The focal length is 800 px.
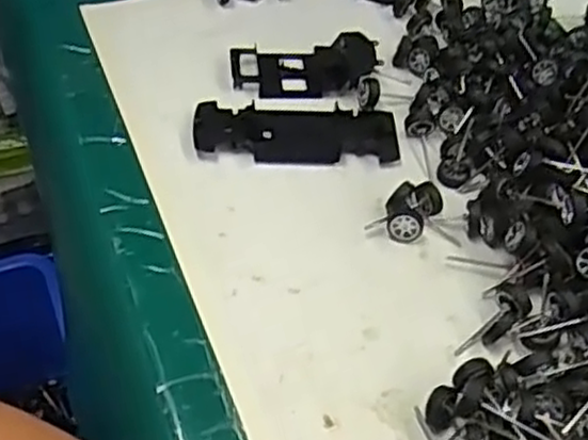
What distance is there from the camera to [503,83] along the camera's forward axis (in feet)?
1.707

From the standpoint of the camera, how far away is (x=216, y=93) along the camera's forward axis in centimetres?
51.0

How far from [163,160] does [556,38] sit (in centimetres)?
29.3

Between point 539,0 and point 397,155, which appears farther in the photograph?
point 539,0

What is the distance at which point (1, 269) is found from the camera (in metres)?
0.960

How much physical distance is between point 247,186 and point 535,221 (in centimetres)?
16.3

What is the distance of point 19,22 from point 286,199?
298mm

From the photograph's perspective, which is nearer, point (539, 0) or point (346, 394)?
point (346, 394)

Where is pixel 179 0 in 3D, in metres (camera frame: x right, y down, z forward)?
(-0.084, -0.162, 0.587)

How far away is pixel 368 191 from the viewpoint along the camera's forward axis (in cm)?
47.1

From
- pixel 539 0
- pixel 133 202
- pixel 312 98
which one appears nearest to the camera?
pixel 133 202

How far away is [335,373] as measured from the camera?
0.390 meters

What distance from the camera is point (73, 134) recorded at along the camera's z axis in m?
0.492

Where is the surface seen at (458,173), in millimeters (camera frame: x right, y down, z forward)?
(99, -28, 483)

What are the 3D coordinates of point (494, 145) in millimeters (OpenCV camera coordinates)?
(119, -44, 479)

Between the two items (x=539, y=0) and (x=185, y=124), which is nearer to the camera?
(x=185, y=124)

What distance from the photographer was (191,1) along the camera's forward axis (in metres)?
0.587

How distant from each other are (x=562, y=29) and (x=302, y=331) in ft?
1.052

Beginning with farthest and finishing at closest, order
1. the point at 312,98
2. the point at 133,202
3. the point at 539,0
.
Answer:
the point at 539,0
the point at 312,98
the point at 133,202

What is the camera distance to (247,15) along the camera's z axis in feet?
1.916

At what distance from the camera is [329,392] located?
0.382 metres

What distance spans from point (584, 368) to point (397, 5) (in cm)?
31.5

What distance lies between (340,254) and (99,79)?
0.209m
